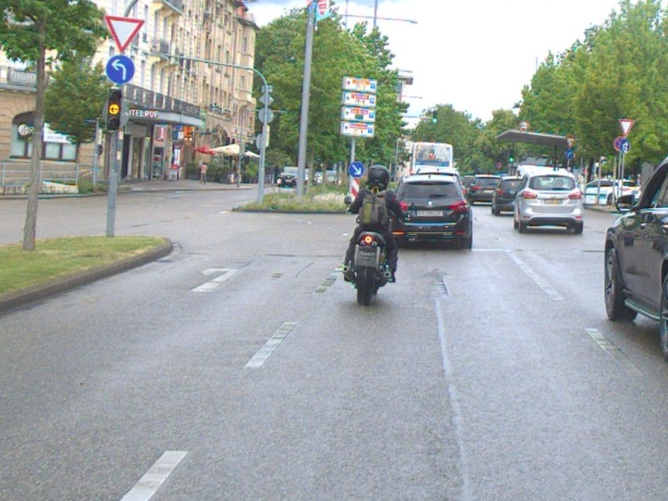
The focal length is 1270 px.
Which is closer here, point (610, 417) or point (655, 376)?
point (610, 417)

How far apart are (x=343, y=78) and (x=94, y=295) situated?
3931 centimetres

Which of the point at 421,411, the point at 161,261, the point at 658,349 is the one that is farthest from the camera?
the point at 161,261

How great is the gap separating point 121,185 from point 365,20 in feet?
56.1

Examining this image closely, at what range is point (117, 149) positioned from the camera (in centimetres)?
7818

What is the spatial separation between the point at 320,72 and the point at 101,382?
44.3 meters

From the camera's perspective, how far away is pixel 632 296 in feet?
42.2

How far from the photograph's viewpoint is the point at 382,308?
1461cm

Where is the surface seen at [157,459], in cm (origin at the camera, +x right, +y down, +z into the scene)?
(-93, 106, 703)

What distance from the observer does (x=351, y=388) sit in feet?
30.5

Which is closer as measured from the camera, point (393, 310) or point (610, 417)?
point (610, 417)

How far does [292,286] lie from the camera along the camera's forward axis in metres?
17.1

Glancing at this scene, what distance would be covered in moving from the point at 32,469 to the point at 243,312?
24.8 ft

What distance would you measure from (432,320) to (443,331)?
3.21 feet

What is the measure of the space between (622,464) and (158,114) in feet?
239

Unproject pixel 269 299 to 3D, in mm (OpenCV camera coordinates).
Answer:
(-753, 554, 15358)

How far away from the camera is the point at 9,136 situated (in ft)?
235

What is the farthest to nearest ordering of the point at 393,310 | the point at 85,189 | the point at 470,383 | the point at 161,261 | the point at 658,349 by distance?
the point at 85,189 > the point at 161,261 > the point at 393,310 > the point at 658,349 > the point at 470,383

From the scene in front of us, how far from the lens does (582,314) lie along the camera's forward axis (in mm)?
13820

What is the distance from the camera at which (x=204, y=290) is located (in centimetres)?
1626

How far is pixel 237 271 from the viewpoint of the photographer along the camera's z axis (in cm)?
1948

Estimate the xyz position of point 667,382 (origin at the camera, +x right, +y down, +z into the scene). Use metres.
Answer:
(2.49, 0.95, 9.35)

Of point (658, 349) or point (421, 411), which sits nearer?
point (421, 411)
